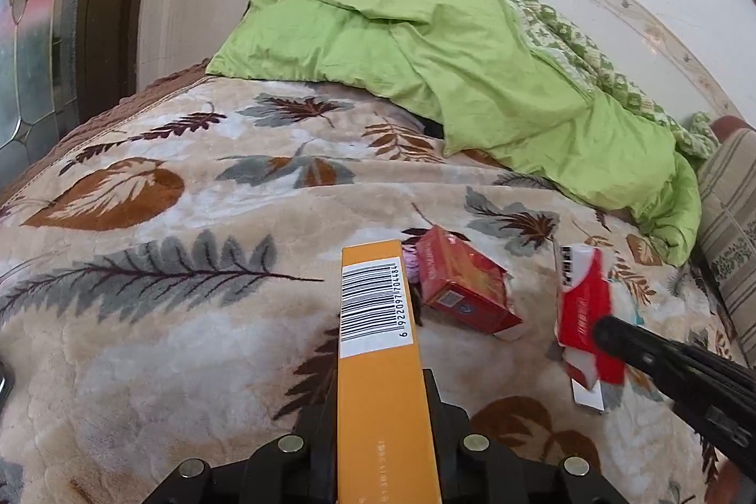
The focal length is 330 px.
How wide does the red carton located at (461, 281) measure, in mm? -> Around 80 mm across.
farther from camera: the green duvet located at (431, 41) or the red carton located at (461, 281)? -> The green duvet is the more distant one.
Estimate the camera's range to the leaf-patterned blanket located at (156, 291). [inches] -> About 6.5 in.
